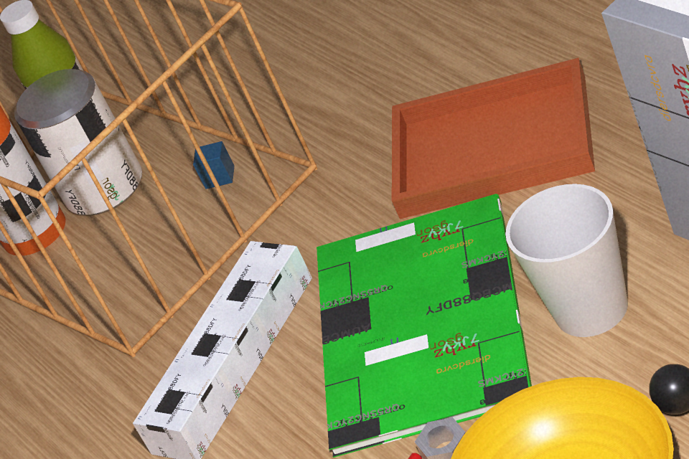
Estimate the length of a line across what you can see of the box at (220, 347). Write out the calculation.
Actual size ≈ 5.6 cm
Opposite edges: (193, 330), (255, 370)
Size in pixels = √((255 − 193)² + (370 − 330)²) = 74 px
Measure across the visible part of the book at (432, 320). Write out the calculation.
Actual size ≈ 15.1 cm
Opposite edges: (323, 351), (517, 297)
Size in pixels = √((517 − 323)² + (351 − 297)²) = 201 px
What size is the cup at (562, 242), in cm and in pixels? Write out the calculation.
Actual size ≈ 10.9 cm
Opposite edges: (553, 187), (578, 336)
Size in pixels = √((578 − 553)² + (336 − 187)²) = 151 px
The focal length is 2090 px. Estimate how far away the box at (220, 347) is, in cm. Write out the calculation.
Distance = focal length × actual size / size in pixels = 2090 × 5.6 / 74 = 158.2 cm
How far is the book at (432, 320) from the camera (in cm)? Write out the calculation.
Distance = focal length × actual size / size in pixels = 2090 × 15.1 / 201 = 157.0 cm
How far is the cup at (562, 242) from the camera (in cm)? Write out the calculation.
Distance = focal length × actual size / size in pixels = 2090 × 10.9 / 151 = 150.9 cm
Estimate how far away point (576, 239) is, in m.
1.51
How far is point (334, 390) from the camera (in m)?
1.53
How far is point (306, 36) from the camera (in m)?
1.89
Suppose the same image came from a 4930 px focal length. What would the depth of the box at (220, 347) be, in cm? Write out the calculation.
Distance = focal length × actual size / size in pixels = 4930 × 5.6 / 74 = 373.1 cm
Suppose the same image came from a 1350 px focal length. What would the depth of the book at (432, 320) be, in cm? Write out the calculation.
Distance = focal length × actual size / size in pixels = 1350 × 15.1 / 201 = 101.4 cm
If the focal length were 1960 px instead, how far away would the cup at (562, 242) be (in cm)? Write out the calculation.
Distance = focal length × actual size / size in pixels = 1960 × 10.9 / 151 = 141.5 cm
